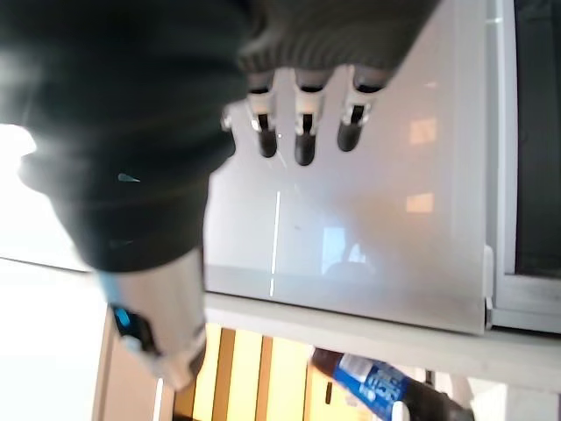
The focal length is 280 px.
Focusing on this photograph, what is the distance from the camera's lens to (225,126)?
0.060m

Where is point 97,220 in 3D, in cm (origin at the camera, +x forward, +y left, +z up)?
(5.5, 3.4, 0.1)

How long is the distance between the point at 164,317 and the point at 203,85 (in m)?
0.059

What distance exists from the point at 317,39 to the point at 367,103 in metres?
0.091

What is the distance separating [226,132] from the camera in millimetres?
60

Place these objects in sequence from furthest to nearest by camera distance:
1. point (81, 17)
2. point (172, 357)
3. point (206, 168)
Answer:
1. point (172, 357)
2. point (206, 168)
3. point (81, 17)

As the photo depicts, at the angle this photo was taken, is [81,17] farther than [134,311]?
No

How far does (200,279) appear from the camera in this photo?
7.8 cm

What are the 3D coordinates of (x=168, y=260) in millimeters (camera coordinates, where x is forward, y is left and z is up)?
(66, 24, -9)

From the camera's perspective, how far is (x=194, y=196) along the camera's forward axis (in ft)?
0.200

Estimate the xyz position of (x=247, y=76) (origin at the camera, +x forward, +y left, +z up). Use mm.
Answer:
(61, 4, 32)

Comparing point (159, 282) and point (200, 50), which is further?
point (159, 282)

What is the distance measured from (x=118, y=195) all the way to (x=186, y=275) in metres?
0.028

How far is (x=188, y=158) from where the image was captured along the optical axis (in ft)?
0.180

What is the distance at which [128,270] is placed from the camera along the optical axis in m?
0.064

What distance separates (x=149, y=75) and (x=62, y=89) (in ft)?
0.043

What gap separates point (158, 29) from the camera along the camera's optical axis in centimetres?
4.1

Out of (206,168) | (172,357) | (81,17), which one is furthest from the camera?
(172,357)

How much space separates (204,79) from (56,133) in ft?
0.087

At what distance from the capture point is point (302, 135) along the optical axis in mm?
179

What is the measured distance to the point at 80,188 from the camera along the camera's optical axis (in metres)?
0.052

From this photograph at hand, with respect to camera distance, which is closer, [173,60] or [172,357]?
[173,60]

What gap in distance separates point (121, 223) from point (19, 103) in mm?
25
